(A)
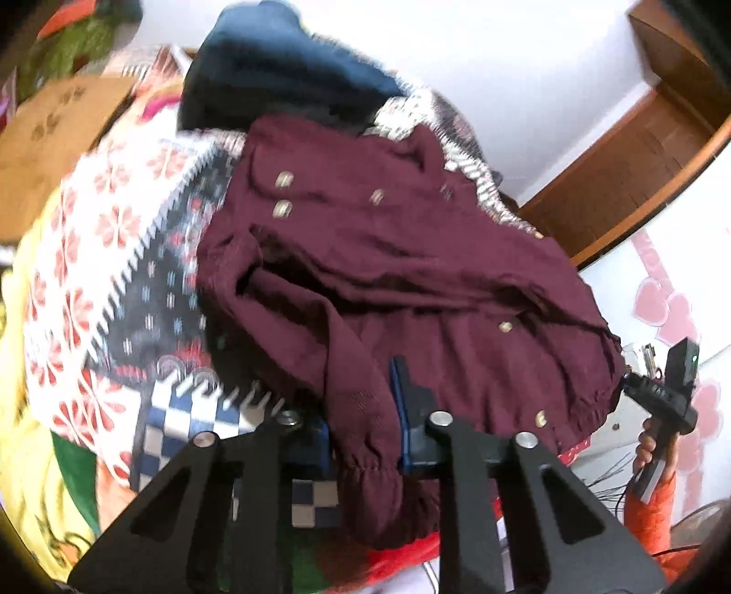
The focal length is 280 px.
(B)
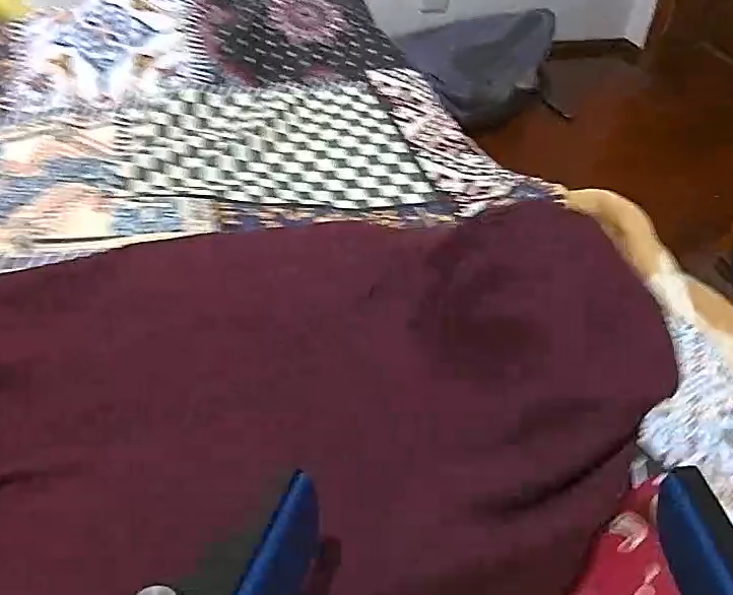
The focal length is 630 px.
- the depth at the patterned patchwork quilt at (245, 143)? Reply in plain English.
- I'd say 0.522m.
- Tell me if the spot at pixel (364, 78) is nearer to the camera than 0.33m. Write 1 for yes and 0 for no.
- 0
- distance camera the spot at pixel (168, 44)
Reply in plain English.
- Roughly 0.582m from the viewpoint.
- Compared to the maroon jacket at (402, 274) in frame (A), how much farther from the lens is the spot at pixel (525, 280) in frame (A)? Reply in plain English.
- Roughly 0.043m.
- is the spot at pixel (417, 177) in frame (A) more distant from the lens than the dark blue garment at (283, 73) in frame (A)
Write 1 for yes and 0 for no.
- 1
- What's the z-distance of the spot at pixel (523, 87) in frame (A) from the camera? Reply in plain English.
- It's roughly 1.155m from the lens.
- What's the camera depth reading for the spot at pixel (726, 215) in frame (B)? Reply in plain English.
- The depth is 1.373m.
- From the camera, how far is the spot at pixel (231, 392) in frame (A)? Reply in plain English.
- About 0.148m.
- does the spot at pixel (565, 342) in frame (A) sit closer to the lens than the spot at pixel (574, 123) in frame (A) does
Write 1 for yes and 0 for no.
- 1
